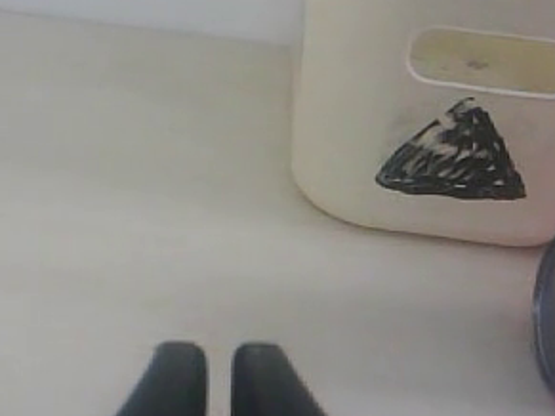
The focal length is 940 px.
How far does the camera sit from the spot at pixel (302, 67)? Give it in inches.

The spot at pixel (302, 67) sits about 18.9 in away.

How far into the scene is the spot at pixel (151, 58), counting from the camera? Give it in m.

About 0.643 m from the camera.

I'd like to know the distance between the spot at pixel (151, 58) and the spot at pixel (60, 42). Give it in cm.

roughly 6.5 cm

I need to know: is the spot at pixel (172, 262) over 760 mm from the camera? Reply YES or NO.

NO.

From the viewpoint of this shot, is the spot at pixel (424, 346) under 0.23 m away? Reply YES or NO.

NO.

